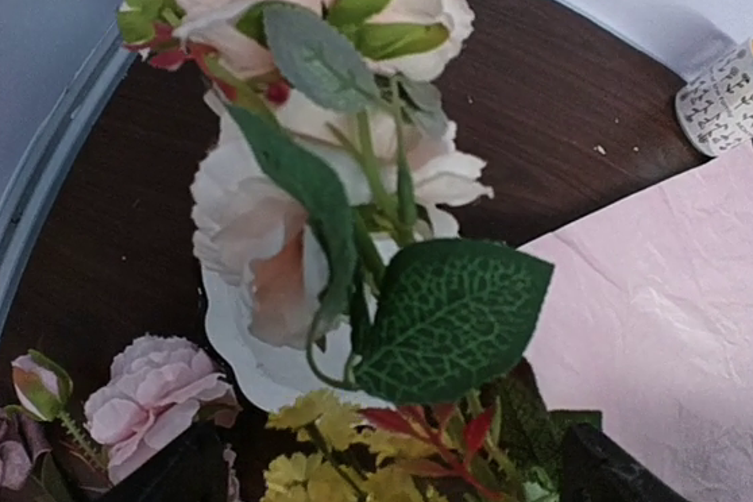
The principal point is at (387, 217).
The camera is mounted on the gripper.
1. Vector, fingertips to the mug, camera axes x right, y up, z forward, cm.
33.8, 17.0, 23.7
